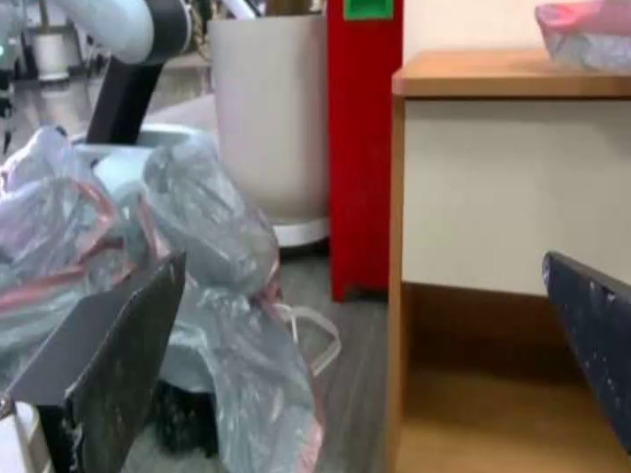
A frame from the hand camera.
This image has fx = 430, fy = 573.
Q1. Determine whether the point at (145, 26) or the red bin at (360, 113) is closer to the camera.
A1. red bin at (360, 113)

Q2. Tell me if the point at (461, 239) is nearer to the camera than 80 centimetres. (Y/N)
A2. Y

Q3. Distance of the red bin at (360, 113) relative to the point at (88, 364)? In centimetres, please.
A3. 84.0

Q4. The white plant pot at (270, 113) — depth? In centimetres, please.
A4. 101.9

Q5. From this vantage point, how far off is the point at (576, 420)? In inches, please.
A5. 23.4

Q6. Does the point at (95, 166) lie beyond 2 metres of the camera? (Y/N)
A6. N

